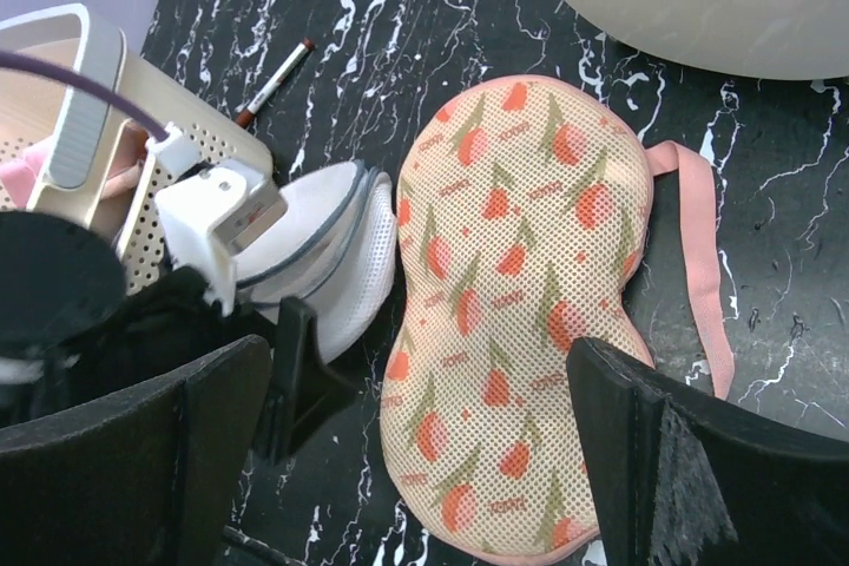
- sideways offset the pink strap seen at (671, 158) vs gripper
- Right 160 millimetres
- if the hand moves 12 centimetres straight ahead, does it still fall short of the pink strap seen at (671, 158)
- Yes
